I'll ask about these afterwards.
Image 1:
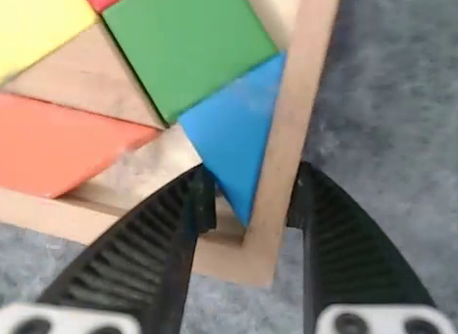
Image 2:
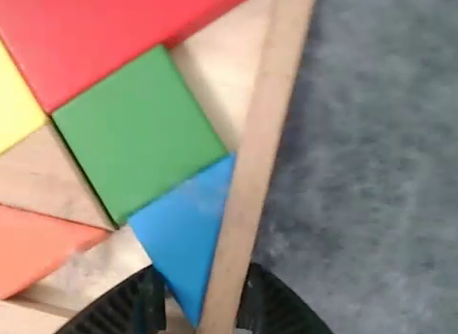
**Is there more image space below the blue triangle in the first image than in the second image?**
yes

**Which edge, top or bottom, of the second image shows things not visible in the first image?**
top

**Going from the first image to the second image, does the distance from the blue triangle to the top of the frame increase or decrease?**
increase

